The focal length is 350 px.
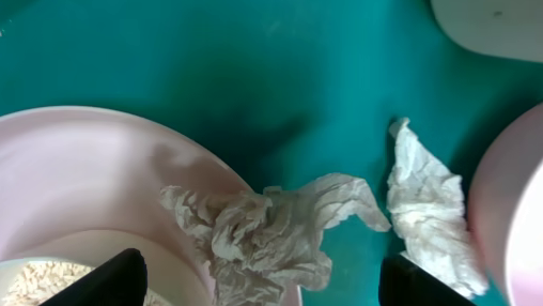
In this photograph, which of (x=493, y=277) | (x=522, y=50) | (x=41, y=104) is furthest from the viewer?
(x=41, y=104)

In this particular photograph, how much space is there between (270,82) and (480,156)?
102 millimetres

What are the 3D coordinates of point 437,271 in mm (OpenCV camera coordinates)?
(69, 49, 146)

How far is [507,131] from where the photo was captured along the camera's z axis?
0.494ft

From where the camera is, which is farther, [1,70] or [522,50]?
[1,70]

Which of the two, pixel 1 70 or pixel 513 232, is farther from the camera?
pixel 1 70

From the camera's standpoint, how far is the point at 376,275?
6.89 inches

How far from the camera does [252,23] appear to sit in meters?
0.148

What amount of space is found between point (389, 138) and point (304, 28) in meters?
0.063

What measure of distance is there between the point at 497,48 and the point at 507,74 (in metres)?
0.034

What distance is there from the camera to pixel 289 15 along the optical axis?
0.483 ft

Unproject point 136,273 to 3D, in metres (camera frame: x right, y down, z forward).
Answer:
(-0.035, 0.031, 0.089)

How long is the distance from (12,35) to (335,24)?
14.3cm

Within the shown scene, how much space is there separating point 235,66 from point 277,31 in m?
0.024

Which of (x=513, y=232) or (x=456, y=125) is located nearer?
(x=513, y=232)

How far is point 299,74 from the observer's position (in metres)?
0.153

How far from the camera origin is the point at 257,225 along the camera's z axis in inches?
5.01

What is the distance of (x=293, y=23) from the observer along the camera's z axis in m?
0.148

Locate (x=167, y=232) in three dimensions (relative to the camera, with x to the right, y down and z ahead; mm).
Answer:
(-49, 37, 163)

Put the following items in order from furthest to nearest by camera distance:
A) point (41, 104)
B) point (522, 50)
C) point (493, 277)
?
point (41, 104)
point (493, 277)
point (522, 50)

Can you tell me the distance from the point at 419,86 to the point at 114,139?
0.135m

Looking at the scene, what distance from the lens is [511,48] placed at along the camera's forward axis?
117 millimetres

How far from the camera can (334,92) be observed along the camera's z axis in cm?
15.5
